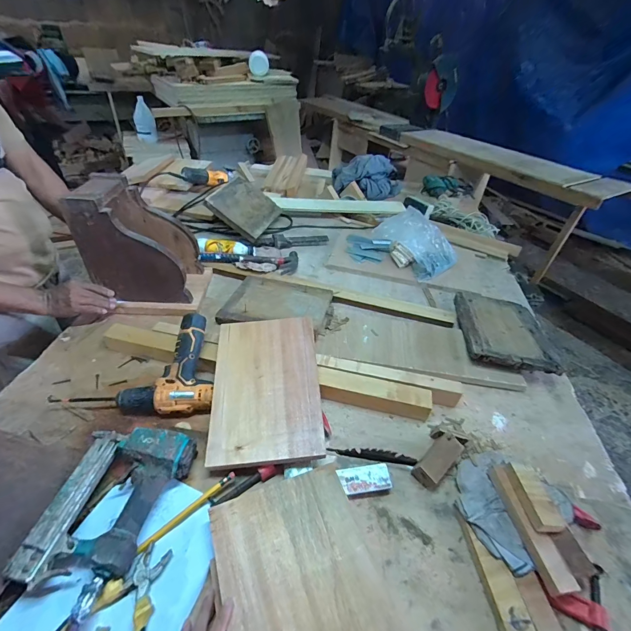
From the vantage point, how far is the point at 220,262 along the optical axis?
1026 mm

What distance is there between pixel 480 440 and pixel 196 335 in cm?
61.0

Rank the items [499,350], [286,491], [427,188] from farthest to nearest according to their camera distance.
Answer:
[427,188] → [499,350] → [286,491]

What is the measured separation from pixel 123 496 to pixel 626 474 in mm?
1900

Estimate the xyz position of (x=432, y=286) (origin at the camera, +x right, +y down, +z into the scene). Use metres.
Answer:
(0.364, -0.089, 1.034)

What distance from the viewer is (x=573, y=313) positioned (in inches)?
79.51

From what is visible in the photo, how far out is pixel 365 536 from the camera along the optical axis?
0.525 meters

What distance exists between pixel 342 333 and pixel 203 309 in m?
0.387

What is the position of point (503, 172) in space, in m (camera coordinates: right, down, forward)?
(1.136, -0.862, 2.006)

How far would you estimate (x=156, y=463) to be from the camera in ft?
1.769

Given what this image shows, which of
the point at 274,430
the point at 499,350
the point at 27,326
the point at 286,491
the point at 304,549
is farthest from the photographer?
the point at 27,326

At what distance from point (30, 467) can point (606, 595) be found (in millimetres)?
888

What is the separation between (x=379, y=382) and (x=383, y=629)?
1.252ft

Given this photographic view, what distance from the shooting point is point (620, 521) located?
55.8 centimetres

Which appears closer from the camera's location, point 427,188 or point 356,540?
point 356,540

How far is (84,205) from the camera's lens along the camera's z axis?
703 mm

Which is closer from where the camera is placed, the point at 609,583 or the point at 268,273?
the point at 609,583

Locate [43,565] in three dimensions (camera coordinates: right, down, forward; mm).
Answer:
(-355, 327, 434)

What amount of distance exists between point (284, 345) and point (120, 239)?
17.56 inches

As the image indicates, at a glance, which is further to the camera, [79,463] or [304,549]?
[79,463]

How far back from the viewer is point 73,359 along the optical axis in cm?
74.3

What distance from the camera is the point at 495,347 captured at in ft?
2.519

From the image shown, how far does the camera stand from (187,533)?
1.673 feet
